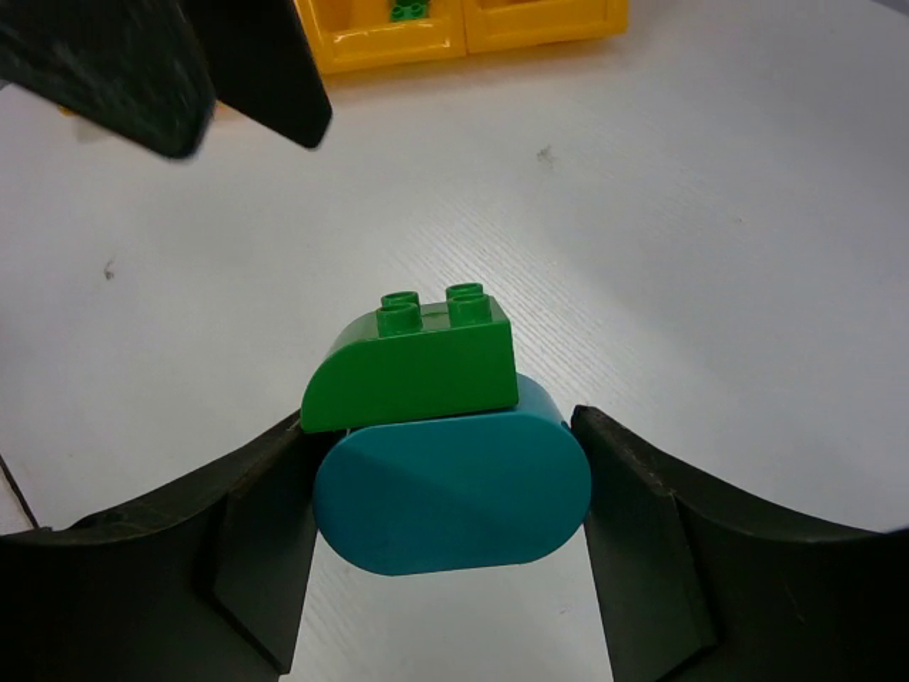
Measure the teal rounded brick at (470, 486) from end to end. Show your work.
Actual span ≈ 6.2 cm
Edge pixels: (325, 536), (582, 449)
Apparent span = √((582 - 325)² + (536 - 449)²) = 271 px
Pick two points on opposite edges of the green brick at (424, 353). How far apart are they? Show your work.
Actual span ≈ 4.1 cm
Edge pixels: (320, 367), (511, 343)
Apparent span = √((511 - 320)² + (367 - 343)²) = 193 px
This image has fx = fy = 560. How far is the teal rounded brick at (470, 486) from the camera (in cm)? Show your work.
Depth = focal length × actual span / apparent span = 560 × 6.2 / 271 = 12.8 cm
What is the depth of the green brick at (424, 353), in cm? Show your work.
Depth = focal length × actual span / apparent span = 560 × 4.1 / 193 = 11.9 cm
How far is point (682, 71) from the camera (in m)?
0.420
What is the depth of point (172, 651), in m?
0.069
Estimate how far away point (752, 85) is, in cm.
40.5
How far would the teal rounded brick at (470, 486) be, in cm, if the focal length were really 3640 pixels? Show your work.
Depth = focal length × actual span / apparent span = 3640 × 6.2 / 271 = 83.3 cm
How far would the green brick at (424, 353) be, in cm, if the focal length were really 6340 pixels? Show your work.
Depth = focal length × actual span / apparent span = 6340 × 4.1 / 193 = 134.7 cm
